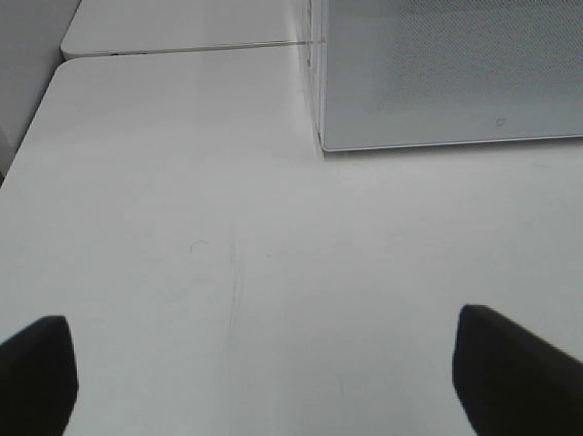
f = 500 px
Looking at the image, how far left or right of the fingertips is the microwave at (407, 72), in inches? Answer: Right 4.8in.
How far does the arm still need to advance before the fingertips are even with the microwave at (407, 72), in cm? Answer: 34.7cm.
